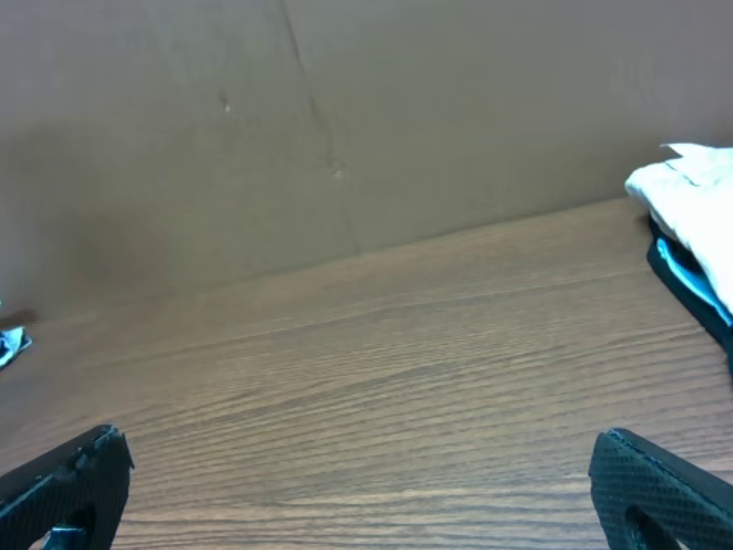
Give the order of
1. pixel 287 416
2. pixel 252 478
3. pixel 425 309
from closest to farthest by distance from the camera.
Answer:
pixel 252 478 → pixel 287 416 → pixel 425 309

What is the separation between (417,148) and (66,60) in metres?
0.414

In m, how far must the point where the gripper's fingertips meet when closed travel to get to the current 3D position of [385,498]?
0.238

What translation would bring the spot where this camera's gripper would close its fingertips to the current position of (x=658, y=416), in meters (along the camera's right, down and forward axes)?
(0.182, 0.052, 0.211)

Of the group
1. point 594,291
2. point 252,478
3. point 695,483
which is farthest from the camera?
point 594,291

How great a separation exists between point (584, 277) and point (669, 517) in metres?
0.418

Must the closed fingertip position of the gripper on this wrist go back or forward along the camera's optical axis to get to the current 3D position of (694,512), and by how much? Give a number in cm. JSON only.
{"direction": "back", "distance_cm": 2.7}

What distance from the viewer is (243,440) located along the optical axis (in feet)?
1.284

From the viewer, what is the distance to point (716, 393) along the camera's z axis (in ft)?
1.011

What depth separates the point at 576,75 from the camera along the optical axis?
522mm

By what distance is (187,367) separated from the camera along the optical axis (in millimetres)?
516

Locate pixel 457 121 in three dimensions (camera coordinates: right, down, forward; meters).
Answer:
(0.102, -0.172, 0.555)

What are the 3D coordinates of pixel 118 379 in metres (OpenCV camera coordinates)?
(-0.270, 0.114, 0.533)

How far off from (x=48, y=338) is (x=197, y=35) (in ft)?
1.545

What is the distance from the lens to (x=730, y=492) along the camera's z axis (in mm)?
67

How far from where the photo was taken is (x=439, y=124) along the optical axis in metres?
0.558

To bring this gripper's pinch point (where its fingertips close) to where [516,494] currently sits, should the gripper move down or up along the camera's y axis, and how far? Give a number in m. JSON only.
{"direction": "down", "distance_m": 0.092}

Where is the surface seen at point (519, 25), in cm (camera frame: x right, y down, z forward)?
(15.6, -25.4, 50.2)

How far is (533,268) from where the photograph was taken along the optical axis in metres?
0.499

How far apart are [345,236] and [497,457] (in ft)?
1.256

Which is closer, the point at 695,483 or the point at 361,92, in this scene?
the point at 695,483

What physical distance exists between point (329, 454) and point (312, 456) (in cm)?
1.3

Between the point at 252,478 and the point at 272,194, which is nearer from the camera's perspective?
the point at 252,478

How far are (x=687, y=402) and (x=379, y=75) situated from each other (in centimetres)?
41.7

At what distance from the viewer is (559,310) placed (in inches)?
16.76

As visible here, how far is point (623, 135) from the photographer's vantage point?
21.61 inches
